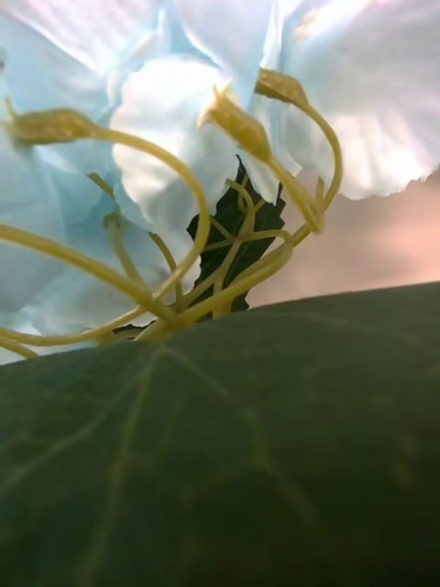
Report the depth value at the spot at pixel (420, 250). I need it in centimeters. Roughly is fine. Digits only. 12
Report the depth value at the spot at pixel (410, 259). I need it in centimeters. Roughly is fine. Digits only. 12
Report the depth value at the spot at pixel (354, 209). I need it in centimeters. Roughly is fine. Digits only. 12
